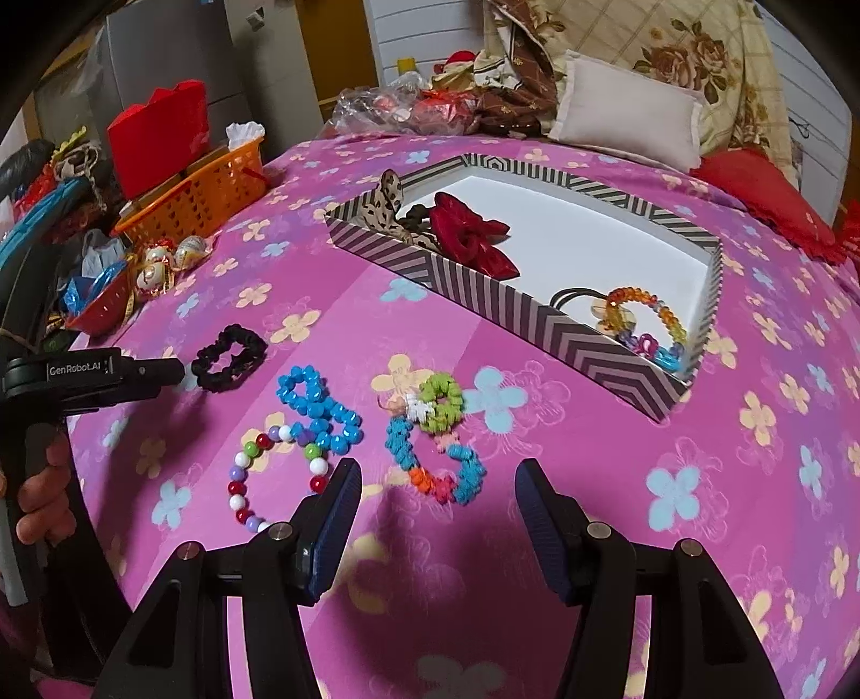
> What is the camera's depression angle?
48 deg
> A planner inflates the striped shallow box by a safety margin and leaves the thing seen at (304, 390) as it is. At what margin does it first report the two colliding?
97 mm
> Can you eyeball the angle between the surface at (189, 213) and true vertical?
10 deg
